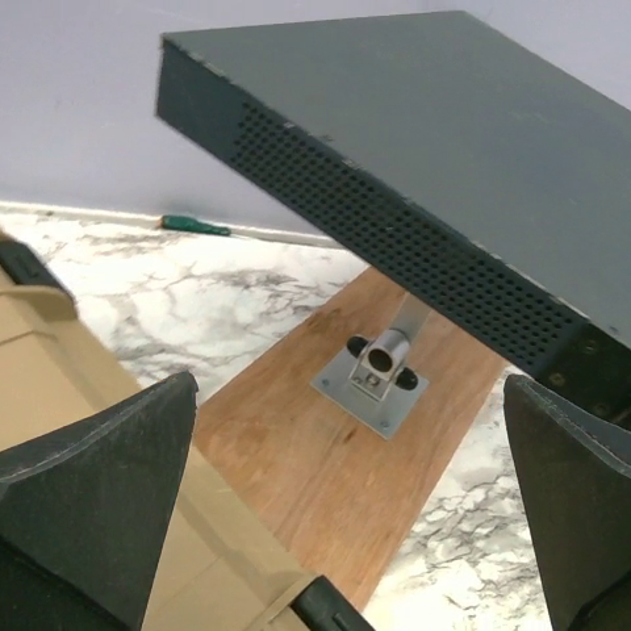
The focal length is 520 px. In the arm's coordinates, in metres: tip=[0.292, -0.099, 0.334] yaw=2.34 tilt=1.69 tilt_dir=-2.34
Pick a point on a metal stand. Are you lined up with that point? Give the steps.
Metal stand: at (370, 380)
Where the gripper would land if lowered vertically: (270, 559)
Gap right in the picture ≈ 0.095 m
Gap up in the picture ≈ 0.252 m
Picture right, in the arm's axes = (cos(yaw), sin(yaw)) = (cos(2.34), sin(2.34)) = (-0.696, 0.718)
Picture up, in the arm's axes = (-sin(yaw), cos(yaw)) = (-0.718, -0.696)
Move = gap right * picture right + gap up * picture up = 0.095 * (-0.696, 0.718) + 0.252 * (-0.718, -0.696) = (-0.247, -0.107) m
Goal = tip + move = (0.292, -0.099) + (-0.247, -0.107) = (0.045, -0.206) m
Length of the move = sqrt((-0.247)^2 + (-0.107)^2) = 0.269 m
Lined up (within 0.02 m)? 0.269 >= 0.02, so no
